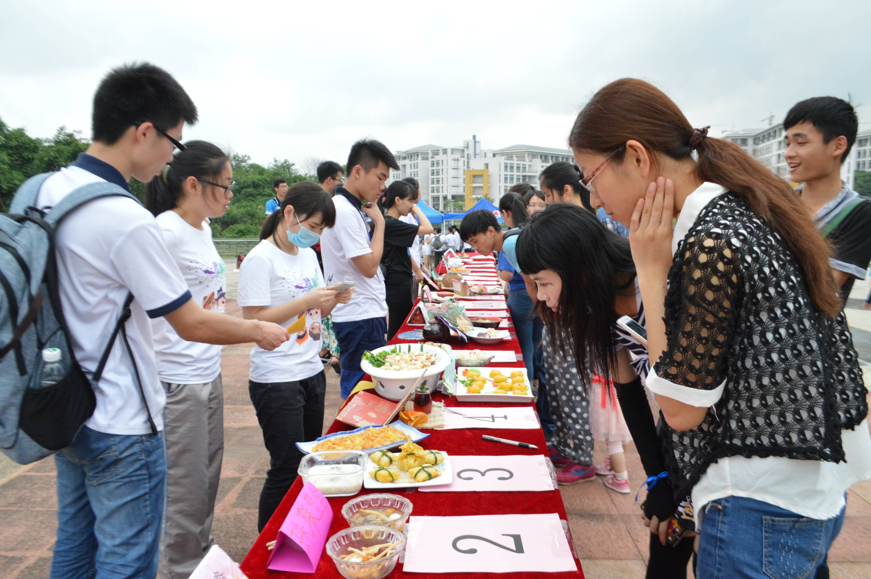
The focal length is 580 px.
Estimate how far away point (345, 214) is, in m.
2.628
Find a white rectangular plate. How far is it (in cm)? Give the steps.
Pixel: (408, 479)
Endpoints: (363, 481), (453, 473)
Size in pixels = sqrt((453 - 363)^2 + (481 - 473)^2) = 90 px
Physical size: about 21.5 cm
Distance from the camera = focal length * physical size / size in pixels = 580 * 21.5 / 90 = 138.6 cm
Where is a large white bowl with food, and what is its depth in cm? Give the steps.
Pixel: (402, 376)
Endpoints: (372, 377), (449, 359)
Size in pixels = sqrt((449 - 372)^2 + (377 - 359)^2) = 79 px
Physical size: about 25.6 cm
Distance from the camera = focal length * physical size / size in pixels = 580 * 25.6 / 79 = 187.9 cm
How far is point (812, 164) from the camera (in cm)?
195.3
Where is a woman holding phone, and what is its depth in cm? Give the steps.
Pixel: (288, 304)
Endpoints: (262, 529), (296, 184)
Size in pixels = sqrt((296 - 262)^2 + (529 - 184)^2) = 347 px
Physical size: about 118.8 cm
Distance from the camera = focal length * physical size / size in pixels = 580 * 118.8 / 347 = 198.6 cm
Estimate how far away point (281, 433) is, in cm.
190.7
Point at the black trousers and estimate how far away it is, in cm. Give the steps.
Pixel: (285, 431)
Endpoints: (260, 530), (297, 380)
Size in pixels = sqrt((297 - 260)^2 + (530 - 380)^2) = 154 px
Physical size: about 51.1 cm
Distance from the camera = focal length * physical size / size in pixels = 580 * 51.1 / 154 = 192.5 cm
